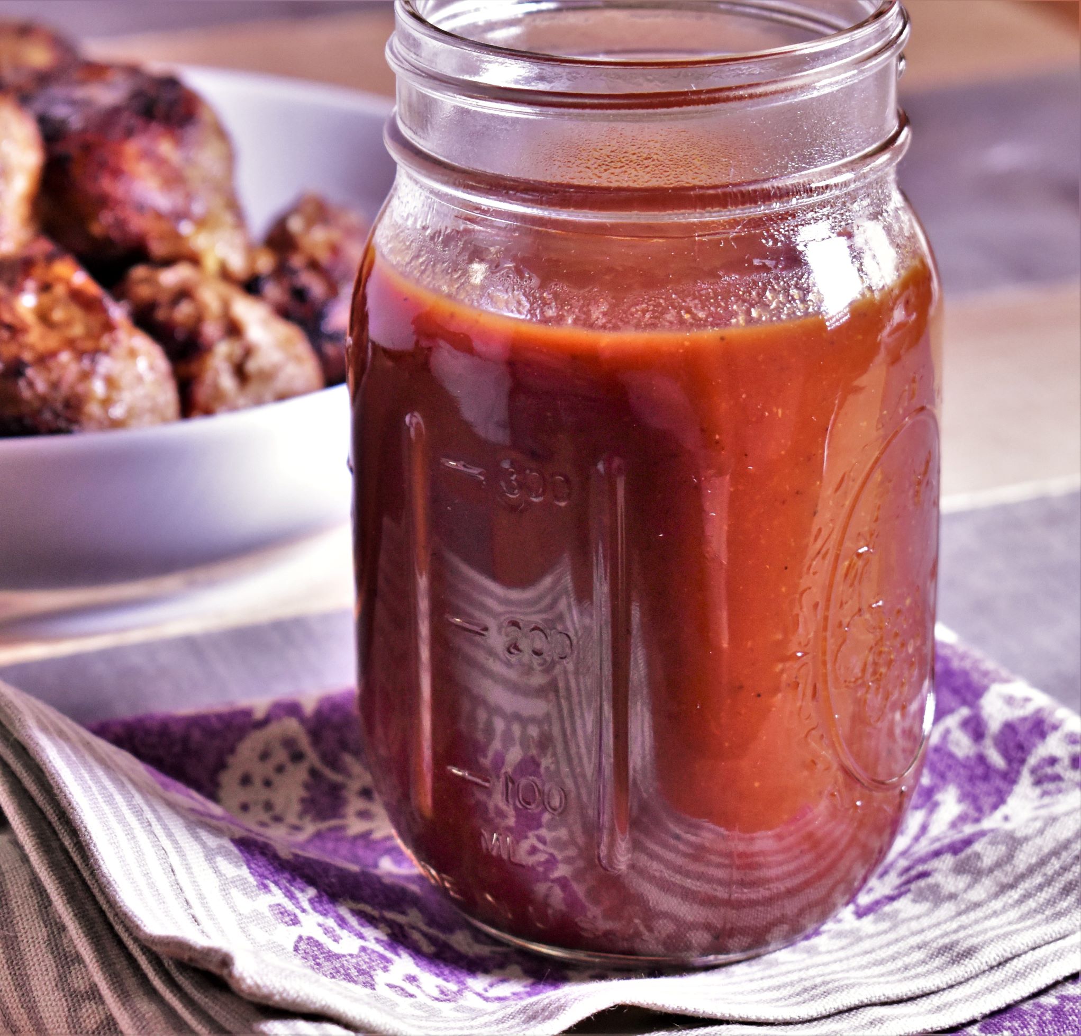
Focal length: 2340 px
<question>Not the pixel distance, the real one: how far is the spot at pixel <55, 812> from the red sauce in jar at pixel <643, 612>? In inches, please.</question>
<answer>approx. 3.4 inches</answer>
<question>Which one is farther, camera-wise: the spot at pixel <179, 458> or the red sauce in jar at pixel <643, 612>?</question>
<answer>the spot at pixel <179, 458></answer>
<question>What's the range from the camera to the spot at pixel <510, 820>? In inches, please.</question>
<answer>approx. 12.9 inches</answer>
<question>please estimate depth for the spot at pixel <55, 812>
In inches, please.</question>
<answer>approx. 12.8 inches</answer>
